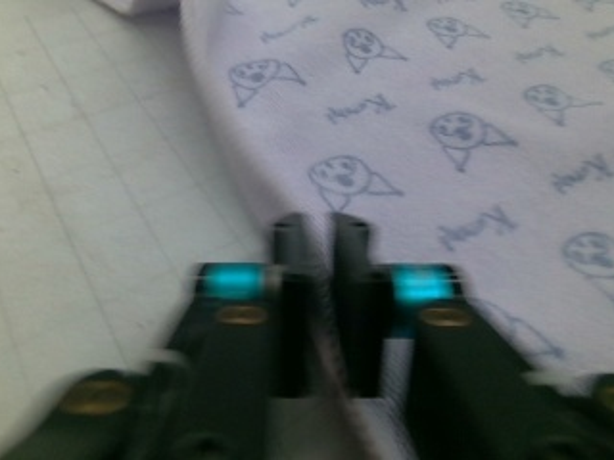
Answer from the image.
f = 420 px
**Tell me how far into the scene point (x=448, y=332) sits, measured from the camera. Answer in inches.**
2.6

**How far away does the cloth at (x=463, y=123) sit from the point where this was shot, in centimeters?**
15.3

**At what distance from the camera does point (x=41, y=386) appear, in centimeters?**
8.6

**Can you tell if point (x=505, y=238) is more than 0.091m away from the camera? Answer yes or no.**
yes

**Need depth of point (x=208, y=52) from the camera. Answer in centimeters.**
15.0

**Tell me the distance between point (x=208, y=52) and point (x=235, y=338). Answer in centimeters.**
12.3

